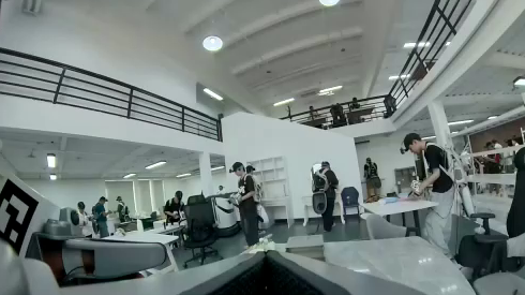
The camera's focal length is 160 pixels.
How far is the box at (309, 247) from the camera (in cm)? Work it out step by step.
Real size ~ 23.2 cm
Endpoints: (286, 247), (324, 247)
Size in pixels = 324 - 286 = 38 px
Distance = focal length * real size / size in pixels = 160 * 23.2 / 38 = 97.7 cm
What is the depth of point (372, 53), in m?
4.56
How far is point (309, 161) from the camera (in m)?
4.18
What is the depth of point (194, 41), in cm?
439.9
